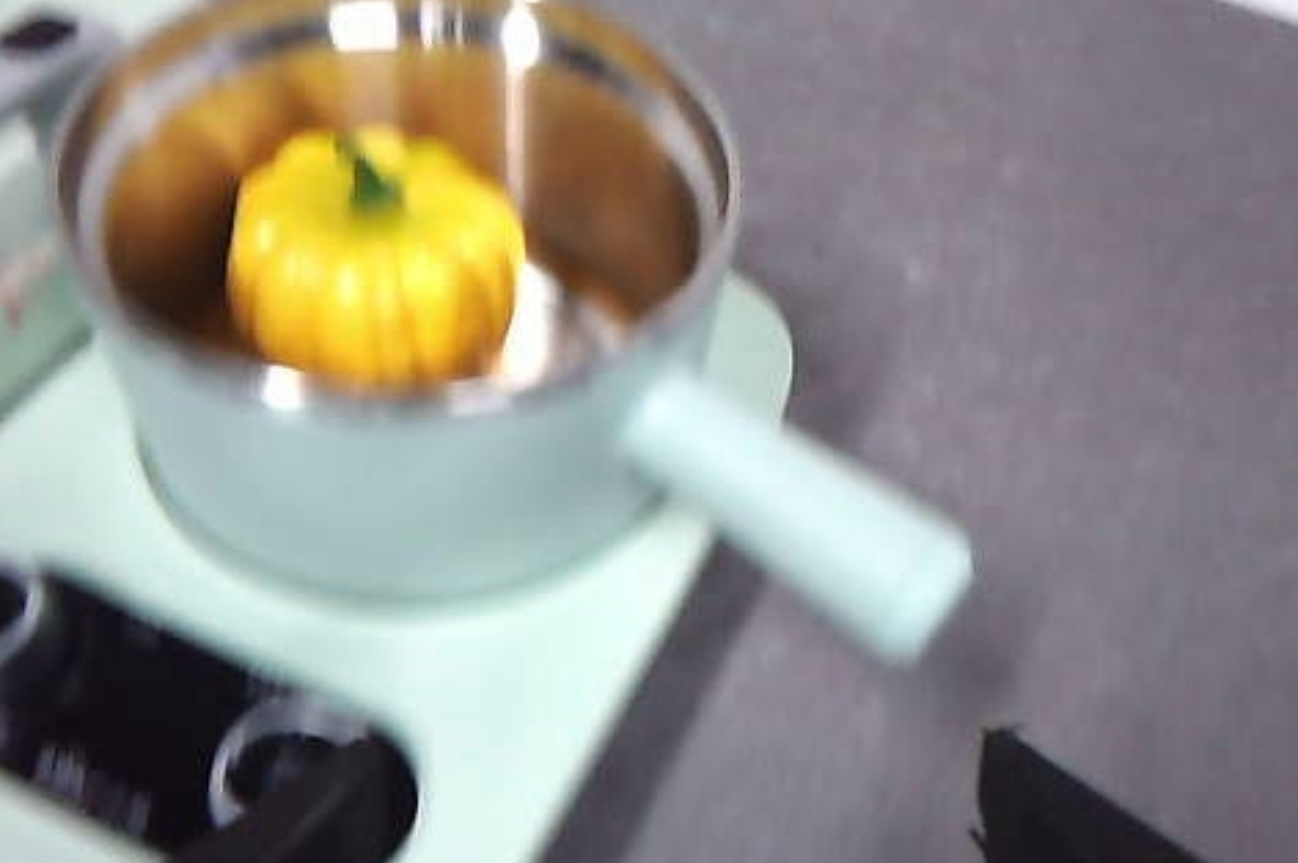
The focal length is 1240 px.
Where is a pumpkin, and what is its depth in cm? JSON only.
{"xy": [375, 254], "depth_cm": 32.3}
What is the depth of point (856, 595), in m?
0.264
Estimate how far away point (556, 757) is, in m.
0.298
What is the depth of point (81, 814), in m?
0.275
